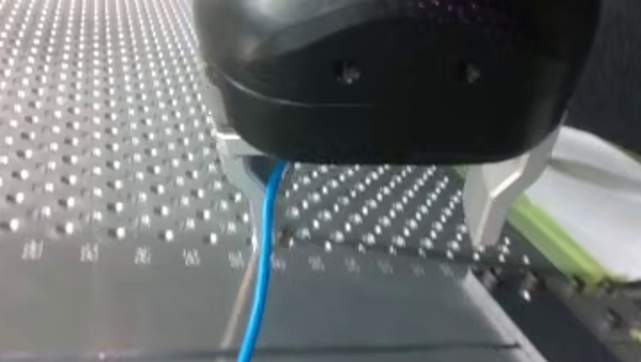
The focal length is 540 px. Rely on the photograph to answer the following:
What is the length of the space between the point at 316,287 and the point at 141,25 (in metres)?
0.379

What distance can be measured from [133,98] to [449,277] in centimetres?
23.4

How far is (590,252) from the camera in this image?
1.253 feet

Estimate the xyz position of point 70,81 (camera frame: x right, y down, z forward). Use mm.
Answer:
(-161, -64, 360)

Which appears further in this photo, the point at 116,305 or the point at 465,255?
the point at 465,255

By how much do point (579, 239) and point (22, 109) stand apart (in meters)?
0.376

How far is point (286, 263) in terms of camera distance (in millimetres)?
254

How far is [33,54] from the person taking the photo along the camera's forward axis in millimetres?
379

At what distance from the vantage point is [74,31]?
449 mm

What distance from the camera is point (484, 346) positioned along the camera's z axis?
24.4 centimetres

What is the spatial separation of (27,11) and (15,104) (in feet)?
0.624

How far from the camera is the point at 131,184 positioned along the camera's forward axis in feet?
0.891

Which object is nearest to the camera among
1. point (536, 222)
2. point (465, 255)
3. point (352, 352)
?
point (352, 352)

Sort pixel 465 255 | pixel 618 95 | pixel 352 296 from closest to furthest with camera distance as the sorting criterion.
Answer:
pixel 352 296 < pixel 465 255 < pixel 618 95

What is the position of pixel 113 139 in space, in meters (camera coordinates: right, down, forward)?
(-0.115, -0.023, 0.307)

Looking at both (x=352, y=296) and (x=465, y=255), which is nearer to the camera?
(x=352, y=296)

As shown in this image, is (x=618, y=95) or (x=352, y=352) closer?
(x=352, y=352)

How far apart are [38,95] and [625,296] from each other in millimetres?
377

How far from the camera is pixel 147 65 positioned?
1.426ft

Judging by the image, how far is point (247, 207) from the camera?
0.287 metres

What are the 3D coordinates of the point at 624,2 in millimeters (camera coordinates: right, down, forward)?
(429, -252, 768)

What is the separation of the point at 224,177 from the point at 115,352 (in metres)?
0.144

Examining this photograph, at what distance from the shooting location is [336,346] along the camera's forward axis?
0.214 metres
